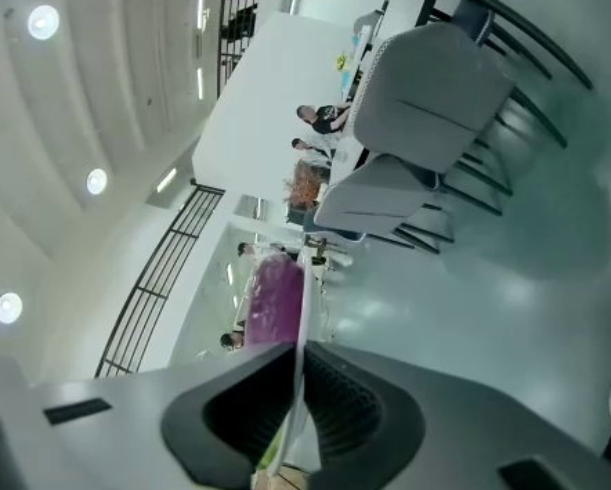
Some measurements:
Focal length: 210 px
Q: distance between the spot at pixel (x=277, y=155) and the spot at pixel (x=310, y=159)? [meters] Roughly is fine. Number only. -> 0.8
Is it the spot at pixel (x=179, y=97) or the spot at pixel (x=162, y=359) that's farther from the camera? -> spot at pixel (x=179, y=97)
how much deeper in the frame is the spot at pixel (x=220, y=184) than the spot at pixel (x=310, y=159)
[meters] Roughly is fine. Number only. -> 1.3
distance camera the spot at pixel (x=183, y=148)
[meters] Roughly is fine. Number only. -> 6.3
